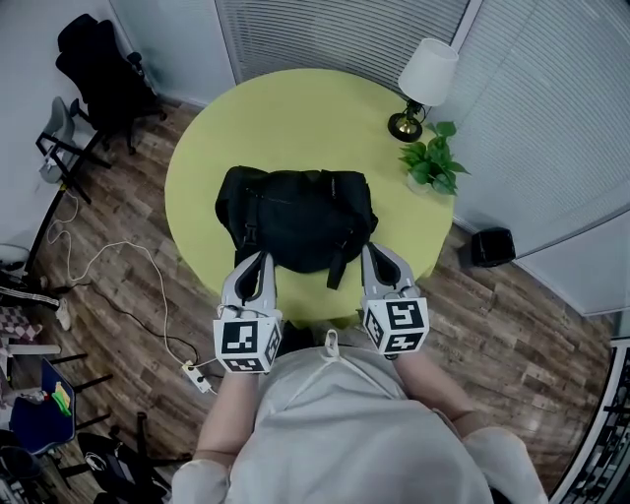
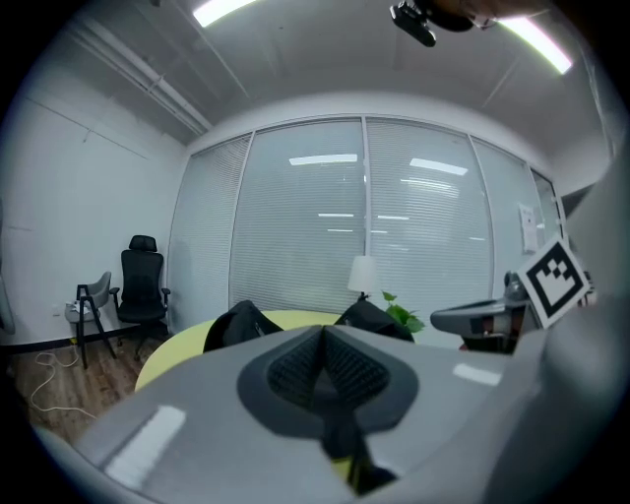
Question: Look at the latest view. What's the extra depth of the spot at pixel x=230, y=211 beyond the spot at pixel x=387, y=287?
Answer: Seen from the camera, the spot at pixel x=230, y=211 lies further off than the spot at pixel x=387, y=287 by about 285 mm.

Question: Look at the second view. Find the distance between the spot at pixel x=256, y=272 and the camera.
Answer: The spot at pixel x=256, y=272 has a depth from the camera of 1111 mm.

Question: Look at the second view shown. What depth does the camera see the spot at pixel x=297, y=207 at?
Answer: Along the camera's viewing axis, the spot at pixel x=297, y=207 is 1105 mm out.

